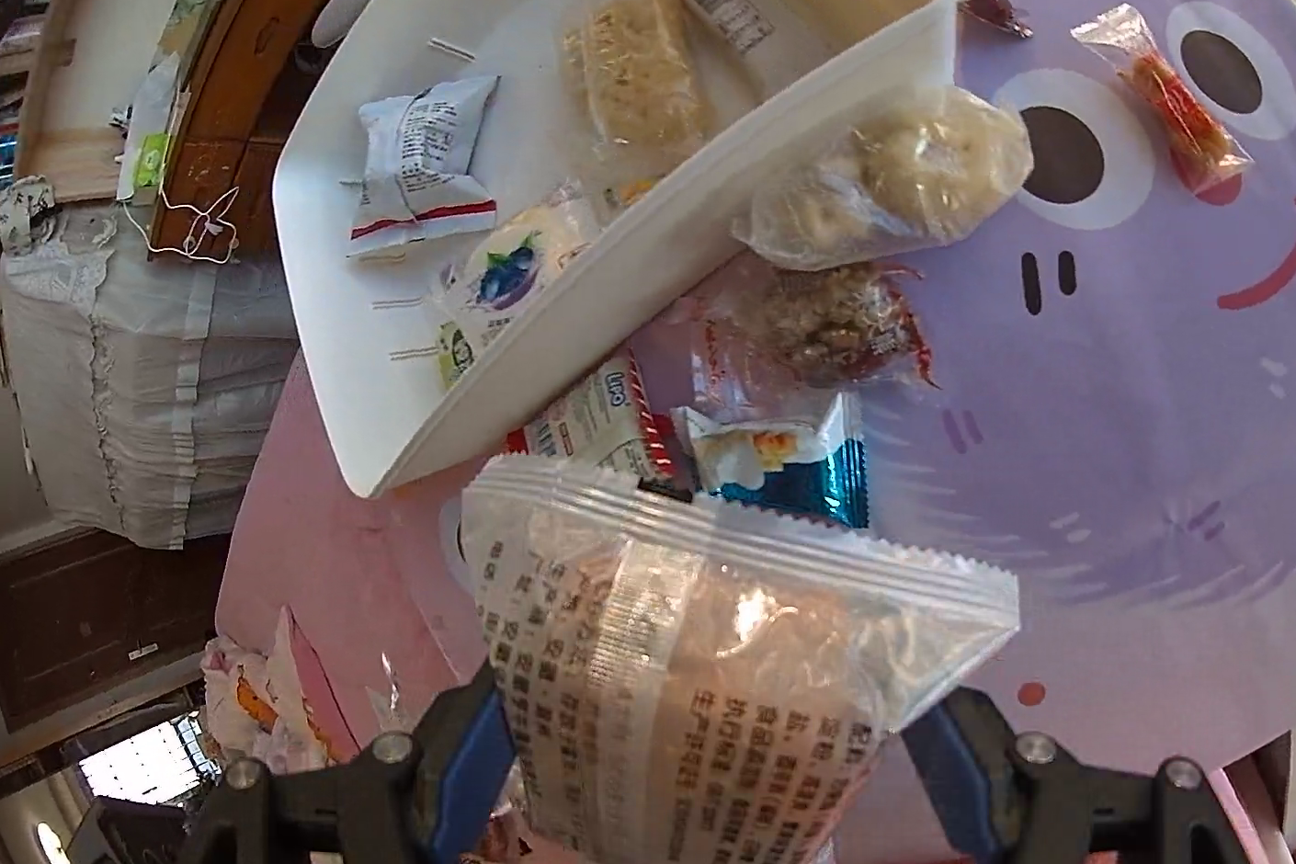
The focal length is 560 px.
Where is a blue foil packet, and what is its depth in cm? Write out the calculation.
Position in the image: (789, 463)
Opposite edges: (698, 476), (865, 458)
Apparent size = sqrt((865 - 698)**2 + (476 - 458)**2) = 168 px
True size ~ 5.8 cm
Depth = focal length * true size / apparent size = 560 * 5.8 / 168 = 19.3 cm
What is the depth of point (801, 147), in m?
0.11
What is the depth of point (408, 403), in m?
0.27
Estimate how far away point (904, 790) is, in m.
0.21
